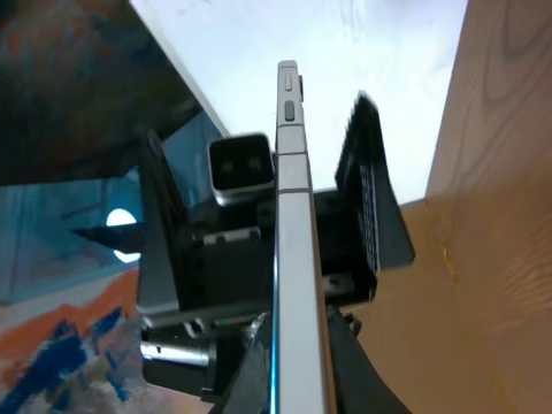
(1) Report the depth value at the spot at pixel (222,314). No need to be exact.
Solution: 17 centimeters
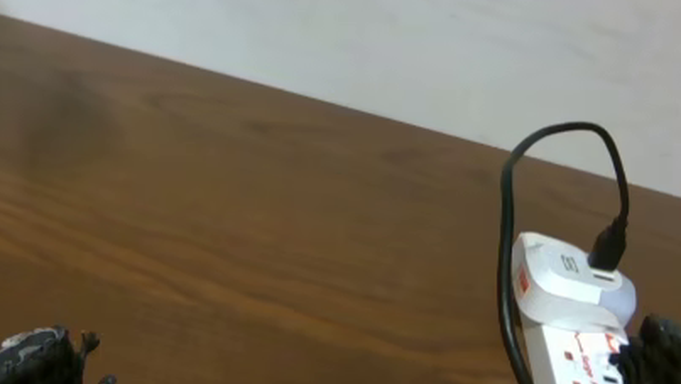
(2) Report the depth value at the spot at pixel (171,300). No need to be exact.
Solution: 33 centimeters
